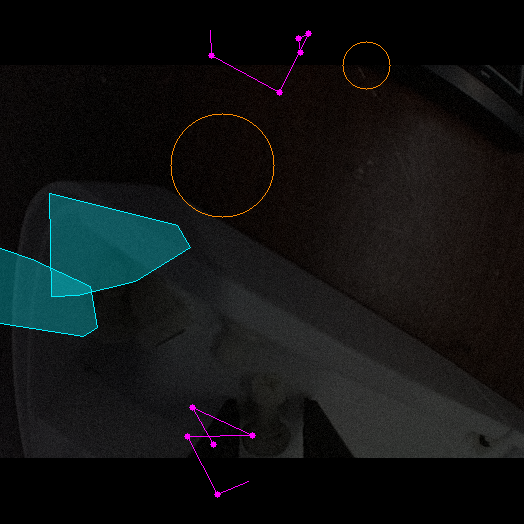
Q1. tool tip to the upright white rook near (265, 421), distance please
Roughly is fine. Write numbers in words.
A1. ten millimetres

